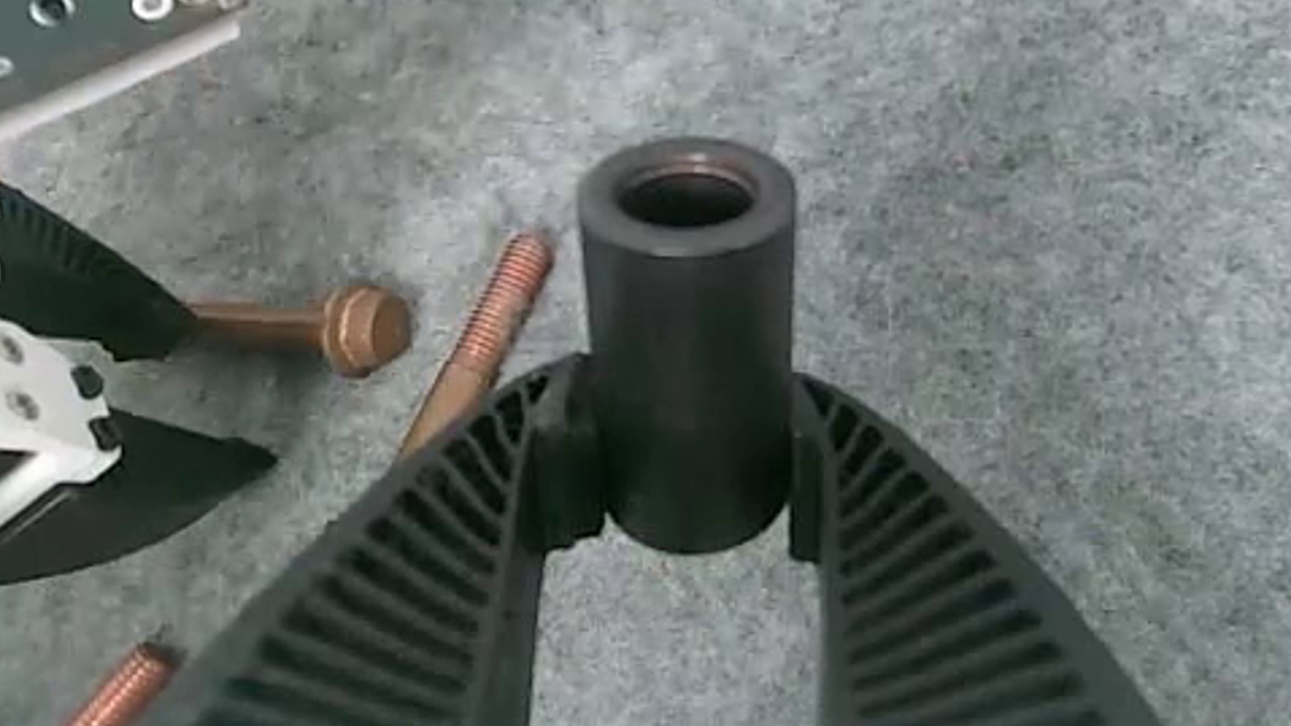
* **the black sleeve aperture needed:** 20 mm
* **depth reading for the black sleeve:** 108 mm
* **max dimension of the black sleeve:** 43 mm
